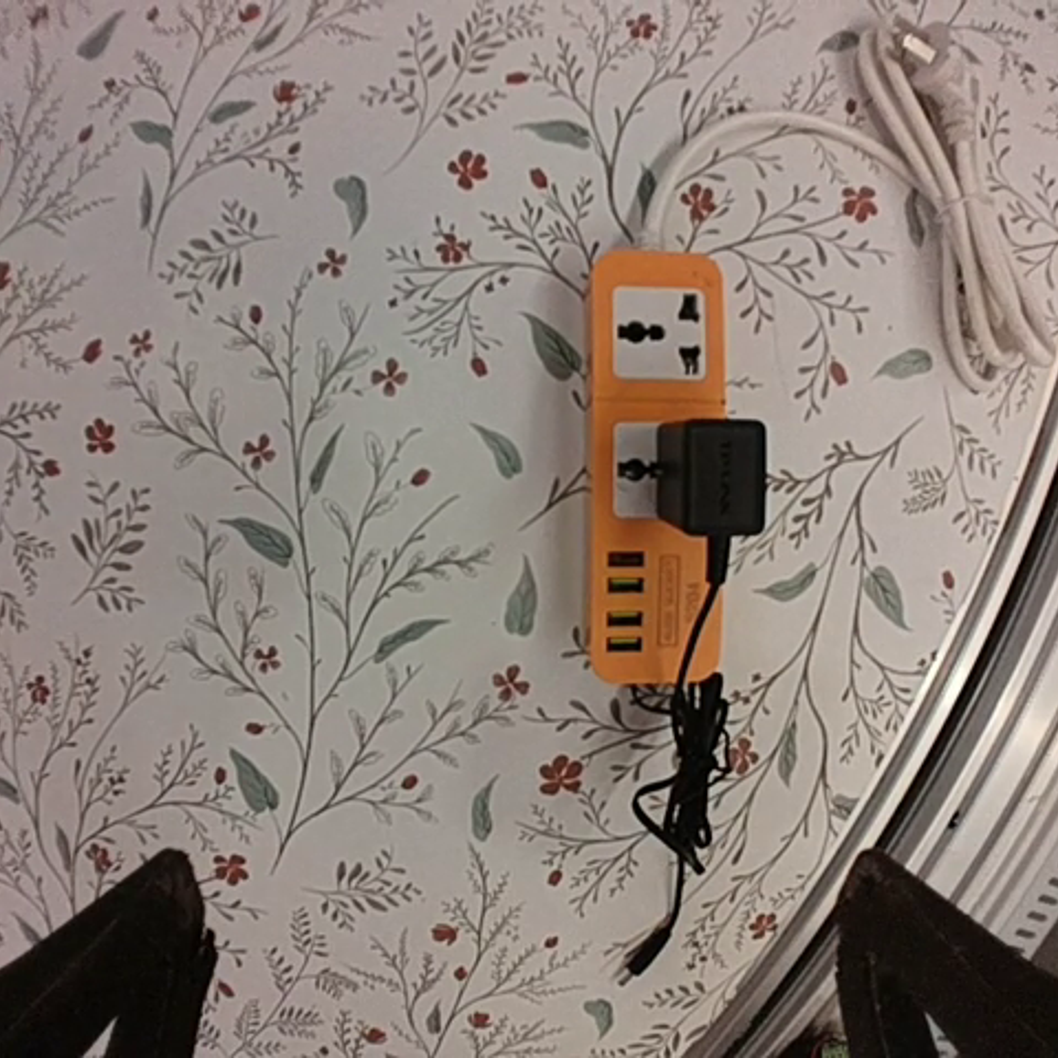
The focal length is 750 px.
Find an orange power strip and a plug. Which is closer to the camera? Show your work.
Orange power strip: pixel (653, 303), depth ≈ 26.0 cm
Plug: pixel (708, 457), depth ≈ 21.5 cm
Comparison: 21.5 < 26.0
Answer: plug
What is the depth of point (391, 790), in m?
0.306
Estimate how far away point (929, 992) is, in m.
0.067
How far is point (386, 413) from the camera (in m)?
0.295
